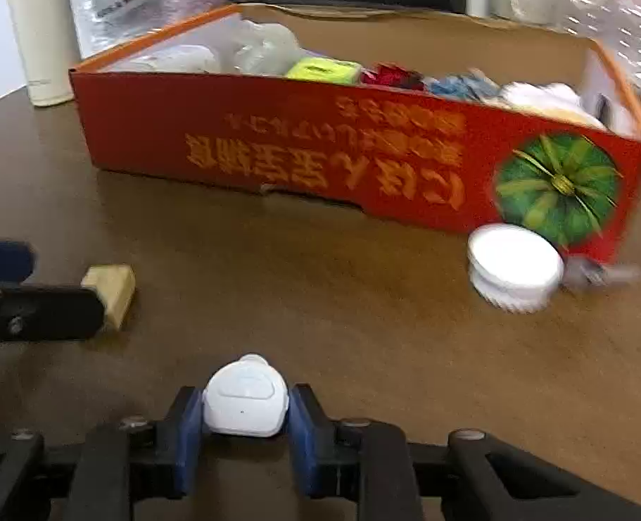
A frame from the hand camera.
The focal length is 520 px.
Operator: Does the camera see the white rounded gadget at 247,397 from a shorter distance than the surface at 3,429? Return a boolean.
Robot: True
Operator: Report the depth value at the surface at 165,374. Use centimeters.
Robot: Estimated at 18.6 centimeters.
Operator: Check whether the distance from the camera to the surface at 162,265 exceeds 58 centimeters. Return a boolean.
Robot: False
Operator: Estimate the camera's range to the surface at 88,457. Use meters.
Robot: Its depth is about 0.076 meters.
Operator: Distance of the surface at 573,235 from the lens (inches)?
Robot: It's 9.0 inches away.
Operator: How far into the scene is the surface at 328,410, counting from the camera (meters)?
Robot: 0.174 meters or so.
